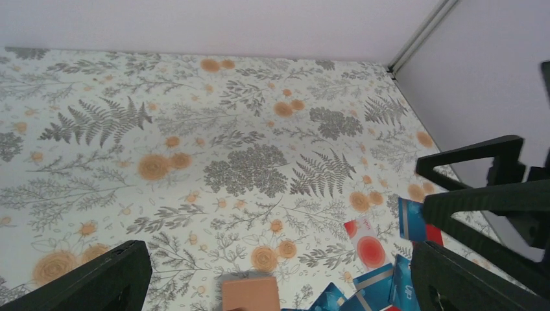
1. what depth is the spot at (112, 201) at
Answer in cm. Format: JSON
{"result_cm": 39}
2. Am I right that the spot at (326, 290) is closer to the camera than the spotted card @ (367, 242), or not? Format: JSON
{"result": true}
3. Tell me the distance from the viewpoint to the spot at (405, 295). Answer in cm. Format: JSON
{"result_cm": 45}
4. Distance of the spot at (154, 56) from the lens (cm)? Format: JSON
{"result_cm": 56}
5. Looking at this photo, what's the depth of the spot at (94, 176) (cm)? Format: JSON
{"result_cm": 40}
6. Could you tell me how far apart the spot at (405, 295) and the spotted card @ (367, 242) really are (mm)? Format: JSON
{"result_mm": 96}
